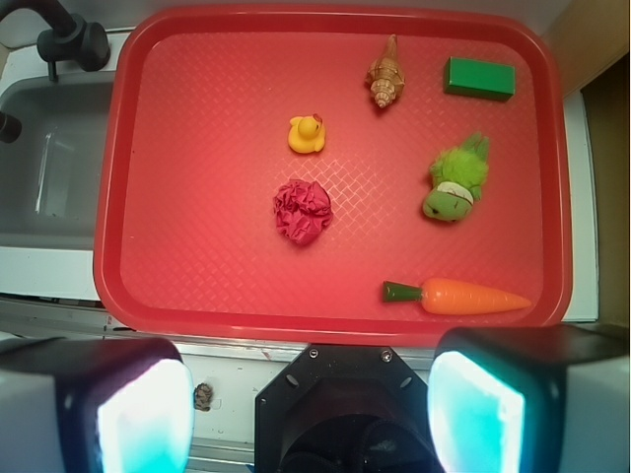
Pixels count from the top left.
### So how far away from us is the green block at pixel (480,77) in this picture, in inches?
10.9 inches.

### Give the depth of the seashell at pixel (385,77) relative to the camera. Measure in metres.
0.269 metres.

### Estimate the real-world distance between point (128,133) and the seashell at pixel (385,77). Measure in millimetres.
236 millimetres.

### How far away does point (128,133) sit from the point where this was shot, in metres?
0.295 metres.

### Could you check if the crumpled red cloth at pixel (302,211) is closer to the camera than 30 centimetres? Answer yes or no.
Yes.

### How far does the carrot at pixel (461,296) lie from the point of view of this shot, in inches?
10.1 inches.

